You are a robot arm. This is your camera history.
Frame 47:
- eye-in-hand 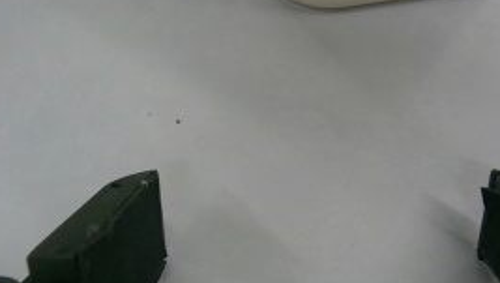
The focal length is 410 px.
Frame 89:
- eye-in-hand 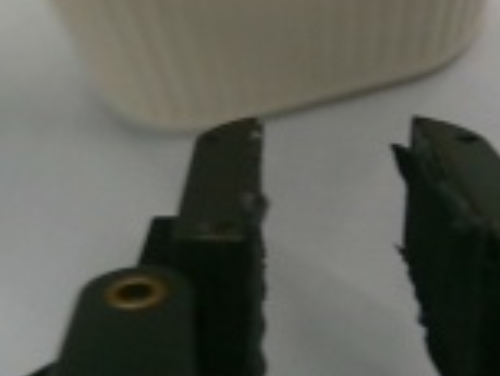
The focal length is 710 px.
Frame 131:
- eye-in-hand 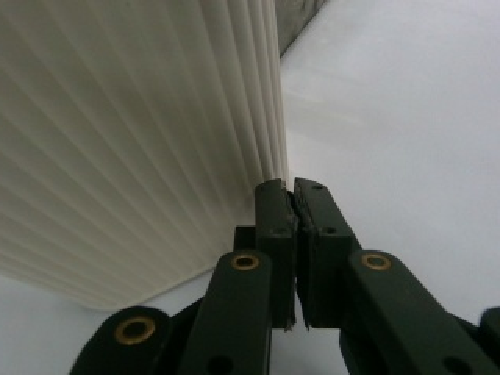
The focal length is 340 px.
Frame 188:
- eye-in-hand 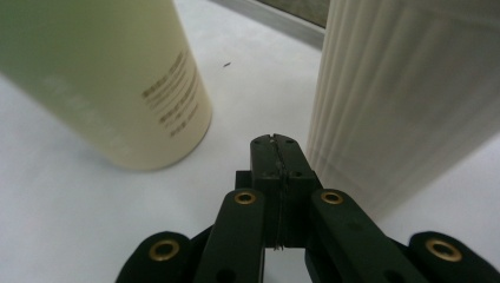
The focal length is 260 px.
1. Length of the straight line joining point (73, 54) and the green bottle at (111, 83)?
Around 1.6 cm.
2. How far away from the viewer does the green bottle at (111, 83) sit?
It's roughly 9.8 cm from the lens.
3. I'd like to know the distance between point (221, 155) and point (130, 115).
About 6.2 cm apart.
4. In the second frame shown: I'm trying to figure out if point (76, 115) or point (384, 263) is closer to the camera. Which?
That would be point (384, 263).
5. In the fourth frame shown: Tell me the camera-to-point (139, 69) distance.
Depth: 10.2 cm.
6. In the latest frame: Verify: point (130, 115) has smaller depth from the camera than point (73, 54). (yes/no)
no
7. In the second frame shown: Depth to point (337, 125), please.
Estimated at 16.1 cm.
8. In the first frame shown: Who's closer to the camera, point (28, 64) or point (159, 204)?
I'd say point (159, 204).
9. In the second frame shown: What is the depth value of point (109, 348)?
It's about 6.4 cm away.
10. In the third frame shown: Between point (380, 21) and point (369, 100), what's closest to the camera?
It looks like point (369, 100) is nearer.
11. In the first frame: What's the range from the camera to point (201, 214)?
11.2 cm.
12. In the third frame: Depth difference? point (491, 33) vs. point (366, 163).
The gap is 2.7 cm.
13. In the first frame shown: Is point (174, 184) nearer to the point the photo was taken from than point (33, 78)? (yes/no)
yes
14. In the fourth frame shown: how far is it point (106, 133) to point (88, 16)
Roughly 5.6 cm in a straight line.
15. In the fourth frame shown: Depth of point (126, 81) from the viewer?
Estimated at 10.1 cm.
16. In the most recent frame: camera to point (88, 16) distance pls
That's 7.8 cm.
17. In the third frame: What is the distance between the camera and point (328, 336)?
Estimated at 11.4 cm.
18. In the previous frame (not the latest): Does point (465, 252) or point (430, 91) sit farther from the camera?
Point (430, 91), I'd say.
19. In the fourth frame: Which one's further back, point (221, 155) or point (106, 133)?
It's point (221, 155).
